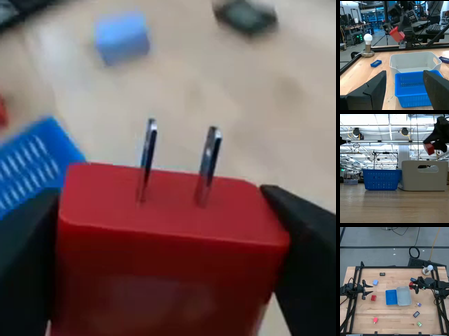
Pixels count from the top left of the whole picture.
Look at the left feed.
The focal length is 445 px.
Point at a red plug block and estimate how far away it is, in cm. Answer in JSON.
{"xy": [170, 250], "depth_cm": 8.2}
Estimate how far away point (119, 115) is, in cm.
42.0
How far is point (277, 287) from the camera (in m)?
0.09
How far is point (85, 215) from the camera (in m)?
0.08
